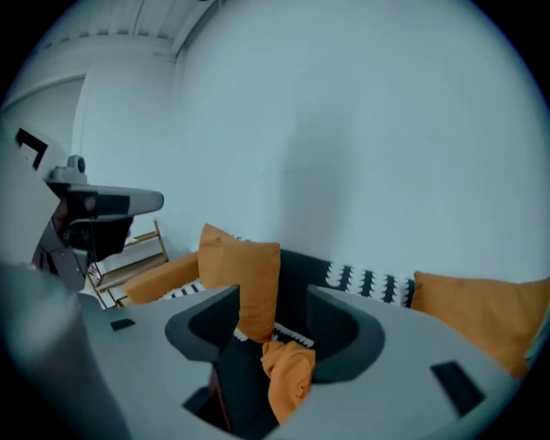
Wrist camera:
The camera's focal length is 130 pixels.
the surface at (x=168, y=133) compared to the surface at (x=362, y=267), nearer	the surface at (x=362, y=267)
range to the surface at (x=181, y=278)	617 millimeters
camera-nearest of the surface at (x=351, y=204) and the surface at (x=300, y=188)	the surface at (x=351, y=204)
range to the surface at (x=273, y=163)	419 millimeters
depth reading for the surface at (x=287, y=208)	436 millimeters
